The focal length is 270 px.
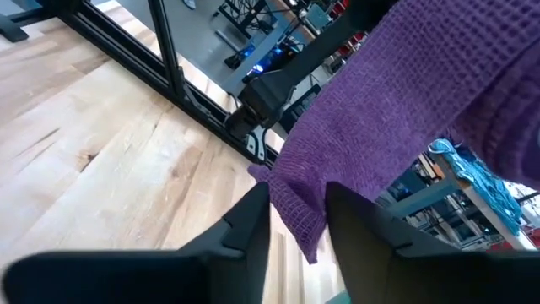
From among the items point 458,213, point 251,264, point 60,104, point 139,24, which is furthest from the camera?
point 458,213

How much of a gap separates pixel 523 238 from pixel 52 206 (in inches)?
79.96

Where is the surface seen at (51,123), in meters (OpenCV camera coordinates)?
(-0.267, -0.033, 0.333)

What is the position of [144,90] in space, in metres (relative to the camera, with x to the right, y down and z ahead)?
(-0.223, -0.107, 0.489)

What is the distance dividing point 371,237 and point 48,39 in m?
0.53

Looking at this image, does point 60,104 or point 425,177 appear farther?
point 425,177

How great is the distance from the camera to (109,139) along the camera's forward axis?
1.240ft

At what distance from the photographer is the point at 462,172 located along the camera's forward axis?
1275 mm

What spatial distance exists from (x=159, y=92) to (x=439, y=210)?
8.212ft

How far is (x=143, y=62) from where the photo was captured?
1.679 ft

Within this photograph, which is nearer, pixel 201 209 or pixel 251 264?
pixel 251 264

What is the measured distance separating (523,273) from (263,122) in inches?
20.57

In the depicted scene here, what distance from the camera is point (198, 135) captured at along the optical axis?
52.7 cm

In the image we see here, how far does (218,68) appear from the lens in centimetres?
238.1

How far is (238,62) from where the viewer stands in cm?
271.1

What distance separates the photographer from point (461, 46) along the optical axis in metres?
0.09

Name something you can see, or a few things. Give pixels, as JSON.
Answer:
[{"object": "cloth", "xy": [405, 110]}]

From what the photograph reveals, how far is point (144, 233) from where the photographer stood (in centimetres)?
33.7
